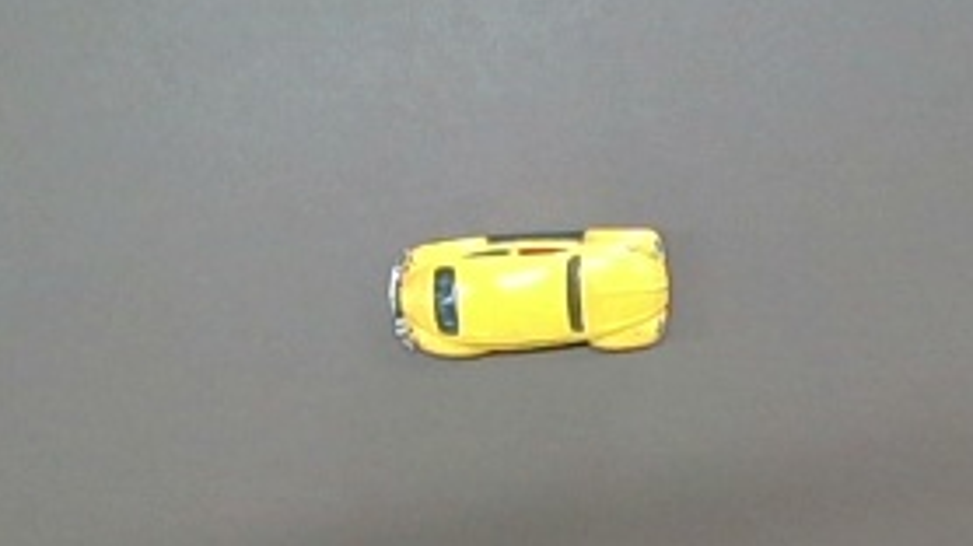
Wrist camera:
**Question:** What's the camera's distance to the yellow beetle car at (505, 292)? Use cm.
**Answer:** Estimated at 52.3 centimetres.

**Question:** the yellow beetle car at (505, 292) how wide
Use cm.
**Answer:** I'd estimate 4.5 centimetres.

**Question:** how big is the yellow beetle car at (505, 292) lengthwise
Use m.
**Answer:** Looks like 0.108 metres.

